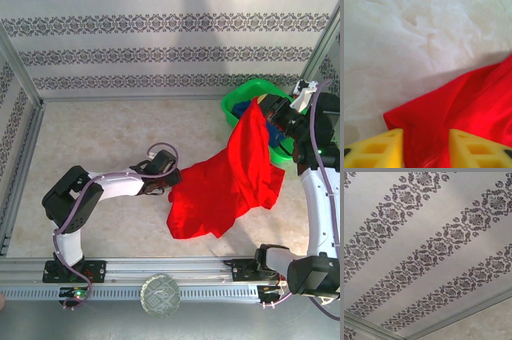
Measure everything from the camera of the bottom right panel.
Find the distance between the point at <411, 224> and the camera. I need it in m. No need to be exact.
Roughly 0.62 meters from the viewpoint.
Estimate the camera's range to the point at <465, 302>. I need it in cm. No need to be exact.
81 centimeters or so.
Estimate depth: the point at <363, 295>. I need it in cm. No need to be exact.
88 centimeters, roughly.
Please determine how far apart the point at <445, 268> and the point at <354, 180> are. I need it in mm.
295 millimeters
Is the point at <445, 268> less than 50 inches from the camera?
Yes
